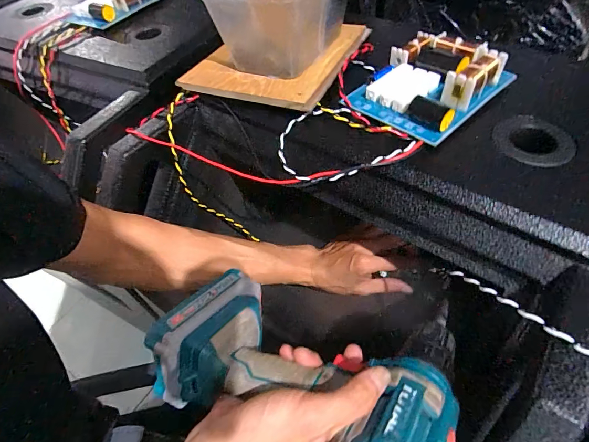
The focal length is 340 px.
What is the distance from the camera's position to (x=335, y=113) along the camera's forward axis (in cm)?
35.0

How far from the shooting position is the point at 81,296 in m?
1.03

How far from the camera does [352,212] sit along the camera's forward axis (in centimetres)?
34.8

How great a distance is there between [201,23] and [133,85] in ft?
0.53

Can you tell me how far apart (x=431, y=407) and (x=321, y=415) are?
7.4cm

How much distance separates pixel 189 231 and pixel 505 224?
0.32 m

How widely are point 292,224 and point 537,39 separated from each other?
51.9 cm

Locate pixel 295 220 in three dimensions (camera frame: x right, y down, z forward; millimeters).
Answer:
(2, -1, 558)

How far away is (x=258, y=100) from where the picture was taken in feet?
1.18

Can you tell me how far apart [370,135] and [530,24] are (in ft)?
1.51

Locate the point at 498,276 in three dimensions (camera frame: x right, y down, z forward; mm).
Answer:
(174, 48, 289)

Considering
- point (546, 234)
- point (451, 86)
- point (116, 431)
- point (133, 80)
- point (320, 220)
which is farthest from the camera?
point (320, 220)

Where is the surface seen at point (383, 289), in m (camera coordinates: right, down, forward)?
(0.115, 0.088, 0.437)

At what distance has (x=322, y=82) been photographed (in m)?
0.36

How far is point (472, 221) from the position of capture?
0.925ft

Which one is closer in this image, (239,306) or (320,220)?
(239,306)

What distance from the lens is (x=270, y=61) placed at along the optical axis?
383mm

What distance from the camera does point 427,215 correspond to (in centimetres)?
30.0

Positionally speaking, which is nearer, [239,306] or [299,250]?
[239,306]

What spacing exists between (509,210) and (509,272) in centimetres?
5.4

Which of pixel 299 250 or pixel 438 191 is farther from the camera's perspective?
pixel 299 250

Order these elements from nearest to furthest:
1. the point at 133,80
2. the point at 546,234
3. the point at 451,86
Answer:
the point at 546,234, the point at 451,86, the point at 133,80

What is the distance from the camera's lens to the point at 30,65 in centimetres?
53.5
